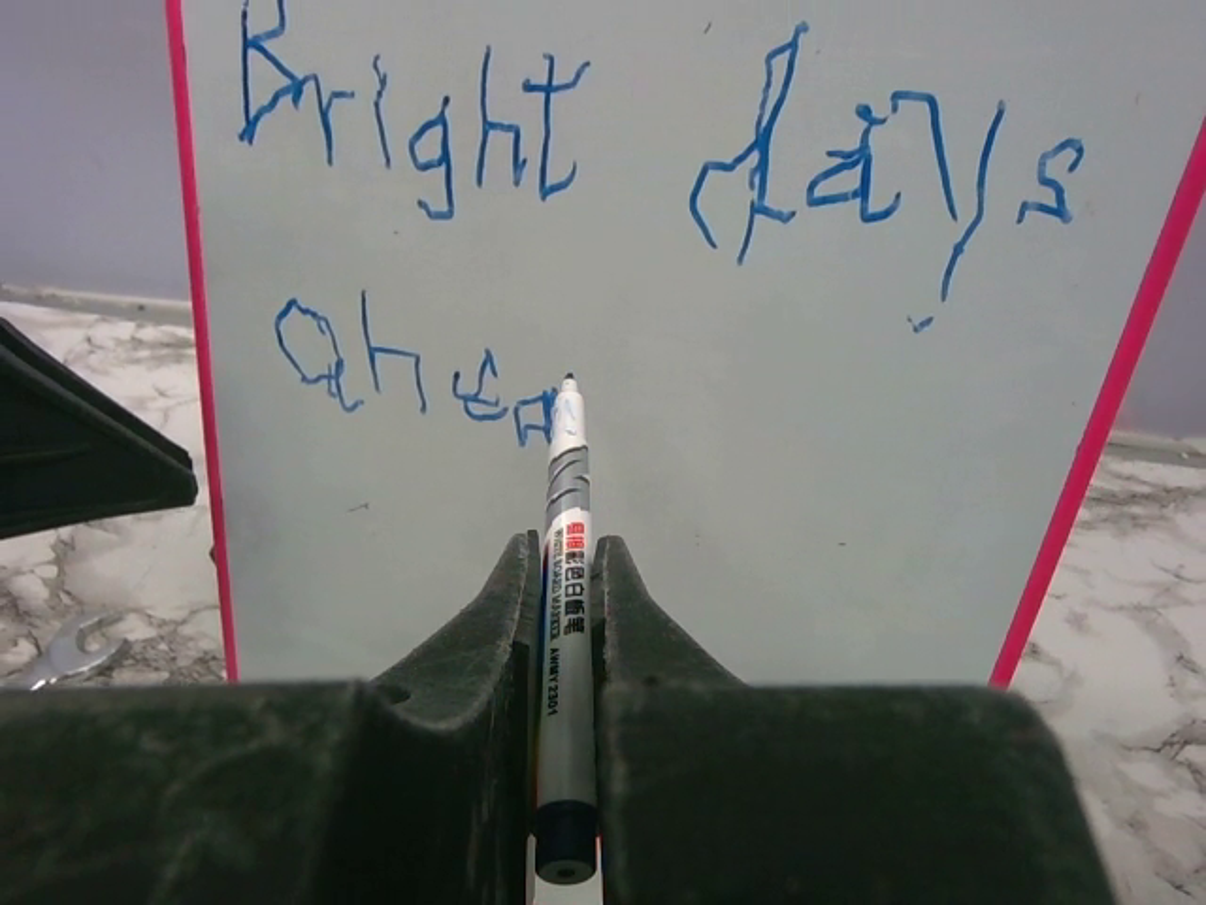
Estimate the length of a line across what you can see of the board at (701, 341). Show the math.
Real size ≈ 30.1 cm
Endpoints: (198, 341), (1142, 341)
Size in pixels = 1142 − 198 = 944 px
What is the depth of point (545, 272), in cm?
22.6
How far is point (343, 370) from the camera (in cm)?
25.9
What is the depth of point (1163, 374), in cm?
54.3
